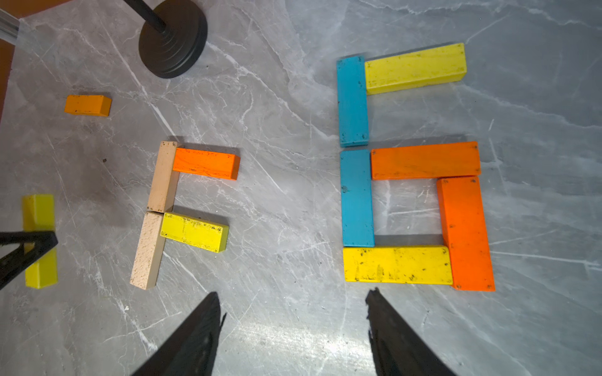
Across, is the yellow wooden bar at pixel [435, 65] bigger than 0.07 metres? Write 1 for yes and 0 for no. 0
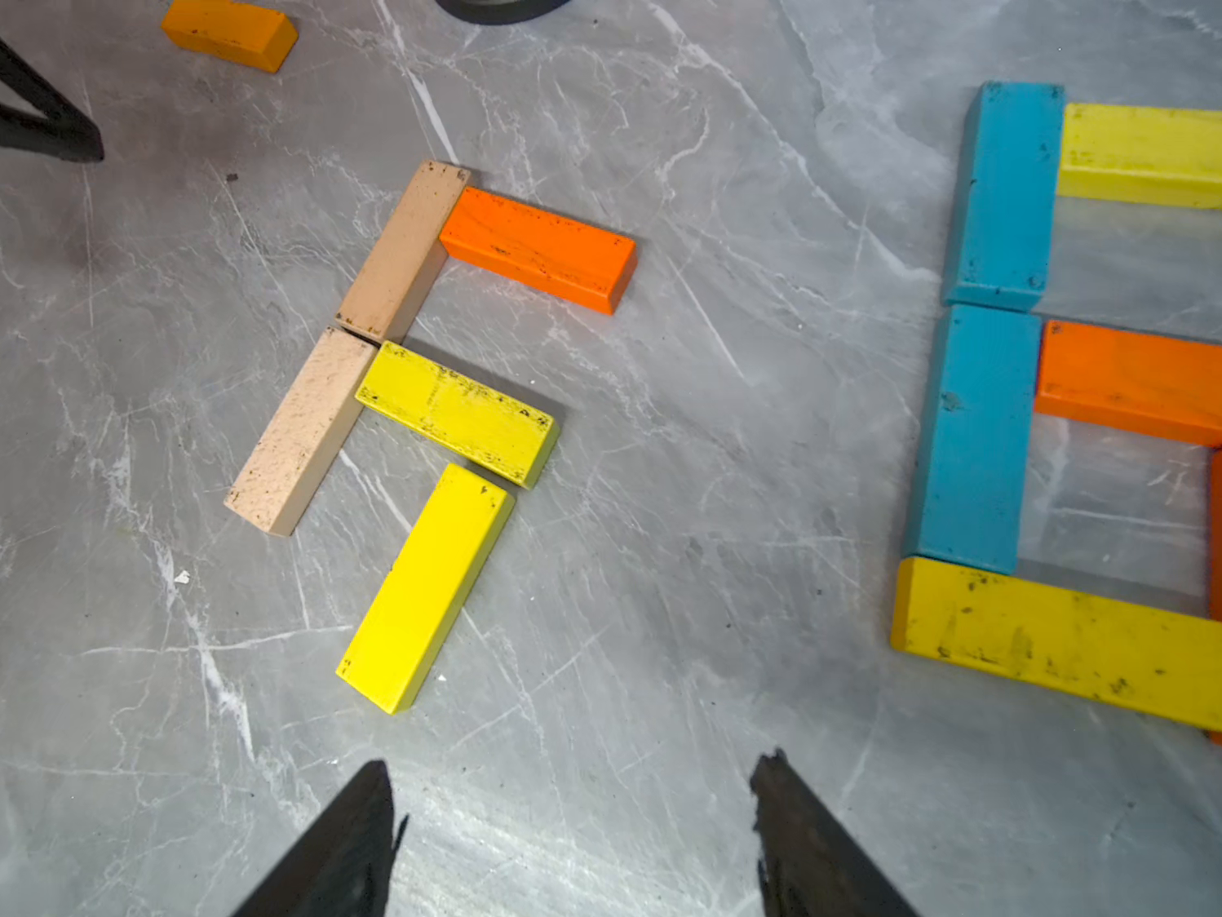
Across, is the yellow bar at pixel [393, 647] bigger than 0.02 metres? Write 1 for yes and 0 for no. 1
